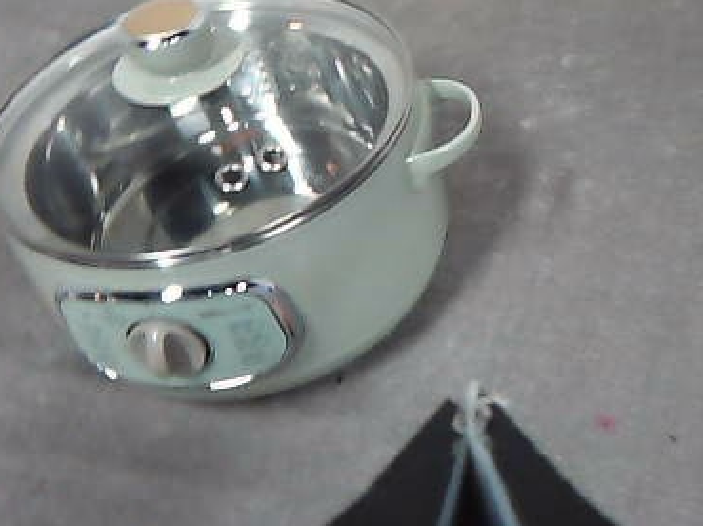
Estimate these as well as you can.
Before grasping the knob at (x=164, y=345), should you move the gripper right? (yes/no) no
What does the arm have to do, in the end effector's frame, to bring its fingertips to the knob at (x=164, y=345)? left: 15.2 cm, then down: 12.0 cm, then forward: 26.8 cm
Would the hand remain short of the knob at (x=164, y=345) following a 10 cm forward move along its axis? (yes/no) yes
